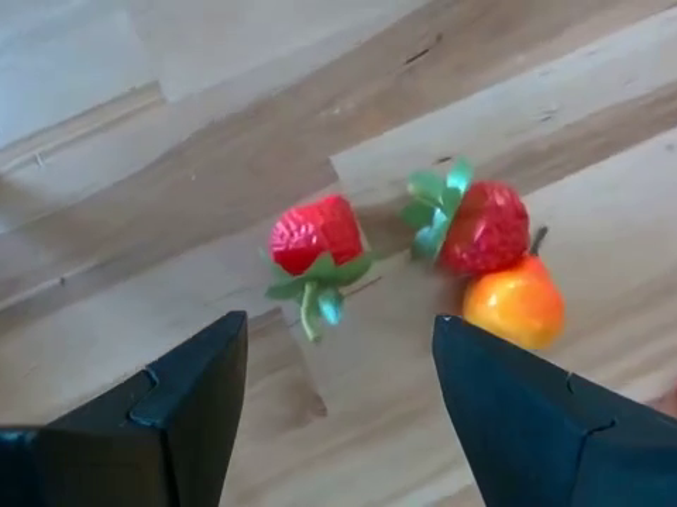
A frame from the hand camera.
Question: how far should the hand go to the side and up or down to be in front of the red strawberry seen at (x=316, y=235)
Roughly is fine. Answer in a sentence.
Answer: Pointing the fingers straight at the red strawberry seen at (x=316, y=235) calls for a shift of 4 mm left and 13 mm up.

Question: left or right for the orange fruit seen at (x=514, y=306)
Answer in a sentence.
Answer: Relative to my fingers, the orange fruit seen at (x=514, y=306) is on my right.

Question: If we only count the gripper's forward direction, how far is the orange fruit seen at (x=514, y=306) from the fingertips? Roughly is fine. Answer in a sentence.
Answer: Projected onto the approach axis, the distance from the fingertips to the orange fruit seen at (x=514, y=306) comes to 33 mm.

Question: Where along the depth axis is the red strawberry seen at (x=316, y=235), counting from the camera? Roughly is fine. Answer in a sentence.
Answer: The depth of the red strawberry seen at (x=316, y=235) is 144 mm.

